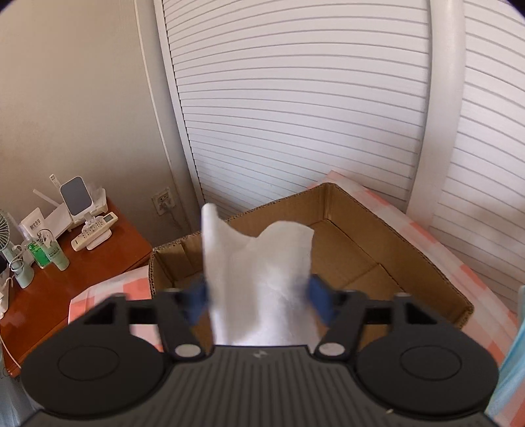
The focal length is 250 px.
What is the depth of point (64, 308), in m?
0.339
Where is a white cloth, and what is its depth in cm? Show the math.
Pixel: (259, 263)
Opposite edges: (207, 278), (309, 272)
Size in pixels = √((309 − 207)² + (278 − 272)²) = 102 px
Physical size ≈ 6.3 cm
Distance = focal length × physical size / size in pixels = 250 × 6.3 / 102 = 15.4 cm
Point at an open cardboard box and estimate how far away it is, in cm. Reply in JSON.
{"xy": [410, 259], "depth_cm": 22.1}
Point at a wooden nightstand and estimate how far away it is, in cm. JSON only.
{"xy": [65, 279], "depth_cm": 39.7}
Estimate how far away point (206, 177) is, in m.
0.862
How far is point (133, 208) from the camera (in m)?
0.818
